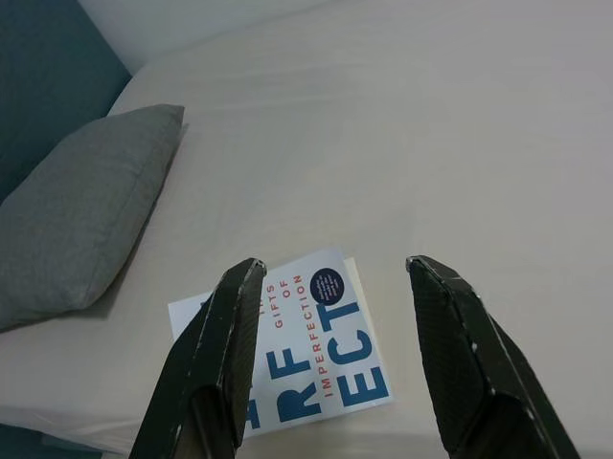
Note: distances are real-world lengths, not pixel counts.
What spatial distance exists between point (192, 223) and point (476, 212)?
1.216 feet

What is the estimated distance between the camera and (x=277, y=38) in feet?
2.655

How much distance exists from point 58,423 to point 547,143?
0.692 metres

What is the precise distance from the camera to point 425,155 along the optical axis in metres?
0.490

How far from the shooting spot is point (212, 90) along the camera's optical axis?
30.18 inches

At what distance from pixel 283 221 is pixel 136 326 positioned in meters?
0.230

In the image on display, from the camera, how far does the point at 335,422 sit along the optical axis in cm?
33.9

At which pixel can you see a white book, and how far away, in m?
[316,334], 0.360 m

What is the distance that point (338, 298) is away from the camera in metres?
0.359

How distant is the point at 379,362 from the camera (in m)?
0.336

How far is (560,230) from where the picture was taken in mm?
381

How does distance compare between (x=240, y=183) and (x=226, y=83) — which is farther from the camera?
(x=226, y=83)

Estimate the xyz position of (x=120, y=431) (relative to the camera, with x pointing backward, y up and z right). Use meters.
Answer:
(-0.462, -0.244, -0.225)

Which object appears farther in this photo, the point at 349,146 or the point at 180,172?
the point at 180,172

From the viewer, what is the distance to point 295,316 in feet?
1.218

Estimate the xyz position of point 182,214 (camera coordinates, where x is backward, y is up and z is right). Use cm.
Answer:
(-57.1, 2.2, -18.4)

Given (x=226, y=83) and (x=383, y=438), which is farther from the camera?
(x=226, y=83)

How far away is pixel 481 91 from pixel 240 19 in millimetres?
584
